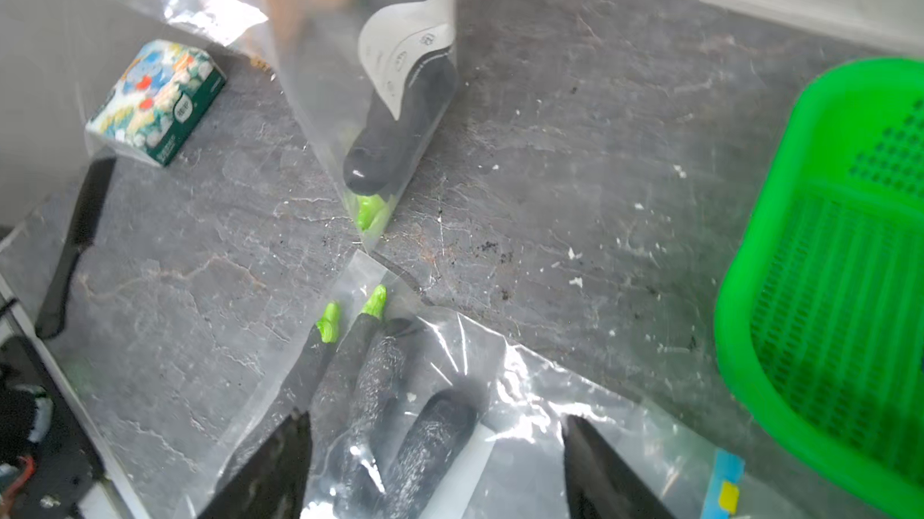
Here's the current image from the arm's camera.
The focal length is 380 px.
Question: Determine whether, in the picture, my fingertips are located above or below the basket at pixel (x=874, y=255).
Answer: Below

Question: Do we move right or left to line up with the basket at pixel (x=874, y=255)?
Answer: Right

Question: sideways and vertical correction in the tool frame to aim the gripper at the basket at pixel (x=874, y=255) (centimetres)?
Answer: Right by 33.1 centimetres and down by 7.0 centimetres

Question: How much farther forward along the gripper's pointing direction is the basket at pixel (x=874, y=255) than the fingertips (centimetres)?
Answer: 19.1 centimetres

